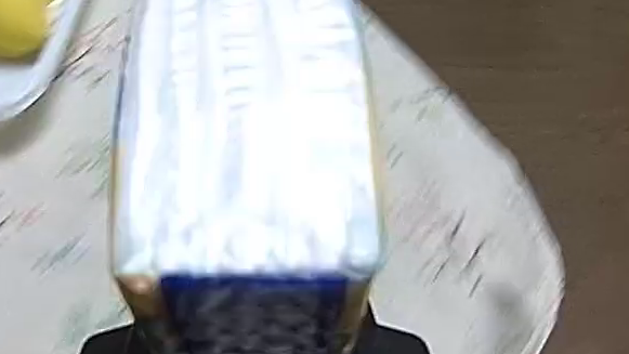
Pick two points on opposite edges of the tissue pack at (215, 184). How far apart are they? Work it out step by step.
Real span ≈ 2.4 cm
Edge pixels: (113, 184), (376, 184)
Span in pixels = 376 - 113 = 263 px
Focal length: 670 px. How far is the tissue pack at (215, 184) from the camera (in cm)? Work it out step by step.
Depth = focal length × real span / span in pixels = 670 × 2.4 / 263 = 6.1 cm
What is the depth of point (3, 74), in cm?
33.4
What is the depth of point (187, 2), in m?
0.07
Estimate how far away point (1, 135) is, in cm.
30.3
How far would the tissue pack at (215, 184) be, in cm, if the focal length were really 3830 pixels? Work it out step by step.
Depth = focal length × real span / span in pixels = 3830 × 2.4 / 263 = 35.0 cm
